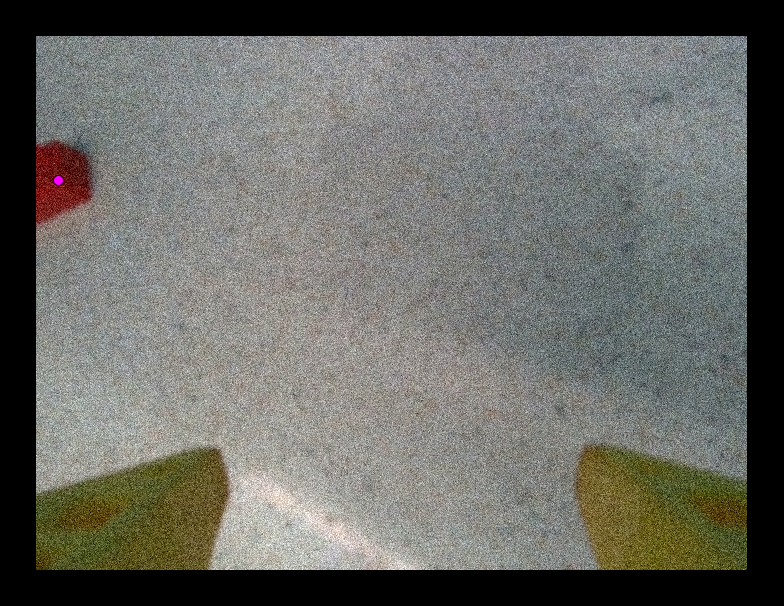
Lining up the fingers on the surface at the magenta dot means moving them 20 cm left and 3 cm up.
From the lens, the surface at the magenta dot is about 25 cm away.
